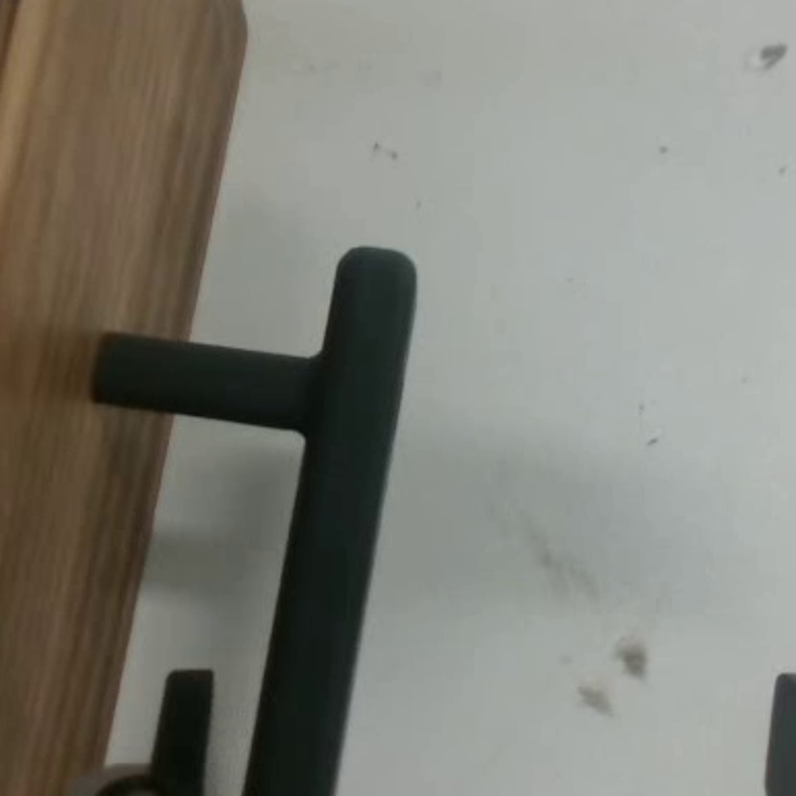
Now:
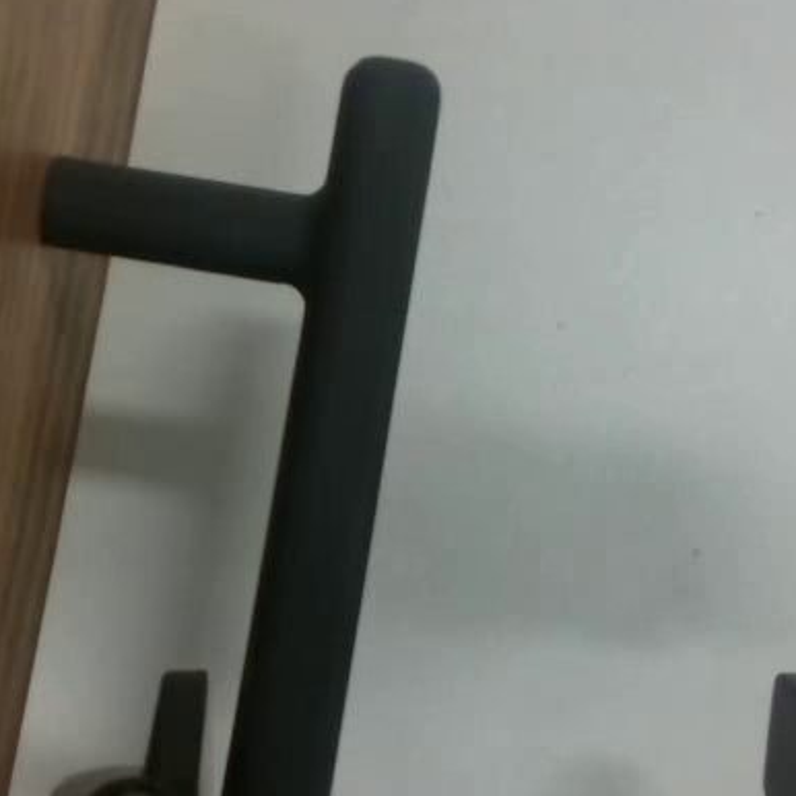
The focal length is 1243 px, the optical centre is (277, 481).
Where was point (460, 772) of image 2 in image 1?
out of view
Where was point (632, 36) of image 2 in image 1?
out of view
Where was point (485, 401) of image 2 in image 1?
out of view
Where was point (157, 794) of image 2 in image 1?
on the gripper
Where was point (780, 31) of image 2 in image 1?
out of view
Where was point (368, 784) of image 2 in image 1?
out of view
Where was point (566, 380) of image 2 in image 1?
out of view
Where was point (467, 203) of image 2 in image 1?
out of view
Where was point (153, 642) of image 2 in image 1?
out of view
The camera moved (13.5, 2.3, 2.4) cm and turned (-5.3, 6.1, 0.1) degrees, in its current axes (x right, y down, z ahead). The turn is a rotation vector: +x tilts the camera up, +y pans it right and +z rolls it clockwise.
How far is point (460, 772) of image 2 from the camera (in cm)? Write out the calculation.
Match in image 1: out of view, so can't triangulate
Depth ≈ 24.6 cm
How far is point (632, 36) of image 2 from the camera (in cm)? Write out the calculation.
Match in image 1: out of view, so can't triangulate
Depth ≈ 26.1 cm
